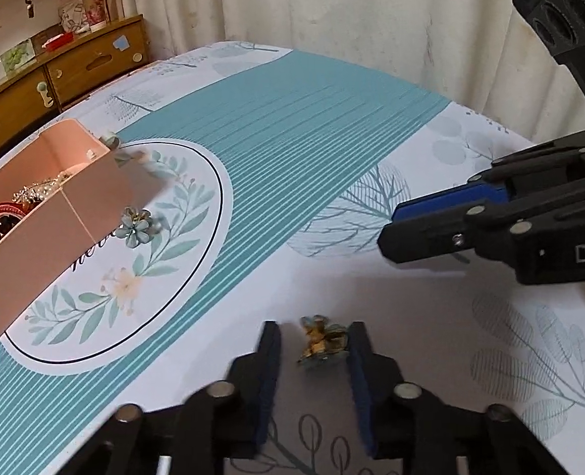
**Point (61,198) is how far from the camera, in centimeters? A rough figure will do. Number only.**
14

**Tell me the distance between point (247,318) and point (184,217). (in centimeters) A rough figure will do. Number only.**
8

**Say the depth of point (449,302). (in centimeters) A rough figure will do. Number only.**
14

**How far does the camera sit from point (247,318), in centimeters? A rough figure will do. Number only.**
14

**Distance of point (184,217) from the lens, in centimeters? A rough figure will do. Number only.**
18

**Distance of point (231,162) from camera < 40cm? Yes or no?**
yes

